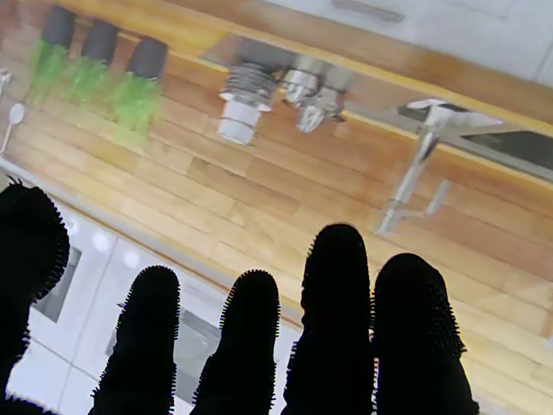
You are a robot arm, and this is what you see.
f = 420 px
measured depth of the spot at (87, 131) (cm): 56.6
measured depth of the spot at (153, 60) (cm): 54.6
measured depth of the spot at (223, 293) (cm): 51.6
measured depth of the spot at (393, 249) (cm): 47.8
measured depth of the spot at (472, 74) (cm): 47.4
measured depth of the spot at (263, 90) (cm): 51.3
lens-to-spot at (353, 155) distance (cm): 49.0
